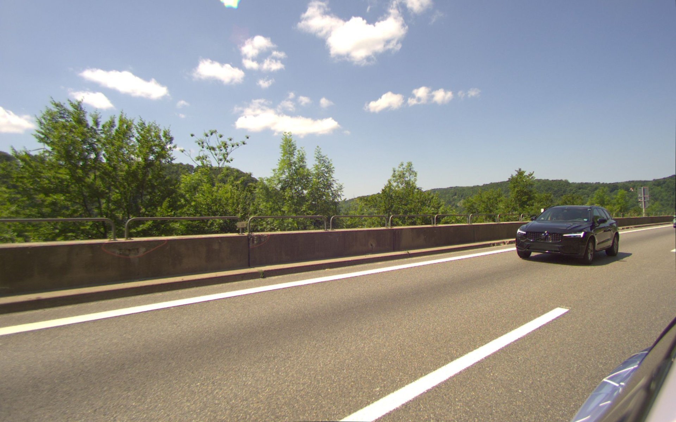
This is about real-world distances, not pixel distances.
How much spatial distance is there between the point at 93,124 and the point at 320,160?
9.09 meters

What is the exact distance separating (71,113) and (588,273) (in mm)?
15772

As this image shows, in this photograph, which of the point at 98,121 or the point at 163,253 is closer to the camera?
the point at 163,253

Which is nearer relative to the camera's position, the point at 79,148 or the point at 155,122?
the point at 79,148

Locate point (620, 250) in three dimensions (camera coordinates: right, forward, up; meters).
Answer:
(10.29, 12.52, -1.51)

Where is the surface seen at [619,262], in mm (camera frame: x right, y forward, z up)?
(8012, 9784, -1486)

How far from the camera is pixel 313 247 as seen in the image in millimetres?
9085

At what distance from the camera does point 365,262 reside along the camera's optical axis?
30.8 feet

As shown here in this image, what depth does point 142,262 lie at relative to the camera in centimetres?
655

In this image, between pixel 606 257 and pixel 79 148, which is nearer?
pixel 606 257

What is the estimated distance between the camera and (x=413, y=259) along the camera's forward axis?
32.9 feet

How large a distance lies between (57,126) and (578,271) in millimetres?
14946

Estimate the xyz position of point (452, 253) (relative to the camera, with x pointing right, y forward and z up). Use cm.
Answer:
(389, 1138, -146)

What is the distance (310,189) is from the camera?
49.9 ft

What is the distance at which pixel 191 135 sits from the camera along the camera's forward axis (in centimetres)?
2106

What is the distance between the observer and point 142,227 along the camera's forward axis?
10544 millimetres

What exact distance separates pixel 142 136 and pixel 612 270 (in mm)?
14018

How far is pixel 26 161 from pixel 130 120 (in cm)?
412

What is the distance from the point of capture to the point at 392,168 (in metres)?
33.9

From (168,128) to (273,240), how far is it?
25.3 ft

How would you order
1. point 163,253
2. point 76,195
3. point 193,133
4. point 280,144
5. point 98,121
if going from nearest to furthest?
point 163,253 → point 76,195 → point 98,121 → point 280,144 → point 193,133

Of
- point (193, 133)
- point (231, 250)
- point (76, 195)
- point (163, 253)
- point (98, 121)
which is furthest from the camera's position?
point (193, 133)

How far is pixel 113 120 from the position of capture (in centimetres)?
1212
